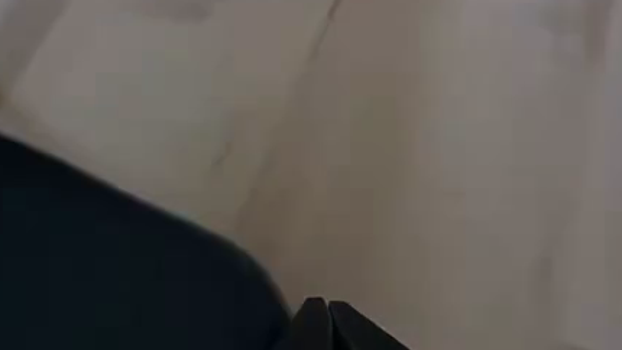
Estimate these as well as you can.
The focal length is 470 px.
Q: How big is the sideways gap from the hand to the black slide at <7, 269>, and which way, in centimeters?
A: 10.0 to the left
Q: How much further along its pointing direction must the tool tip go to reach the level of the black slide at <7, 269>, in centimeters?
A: 4.2
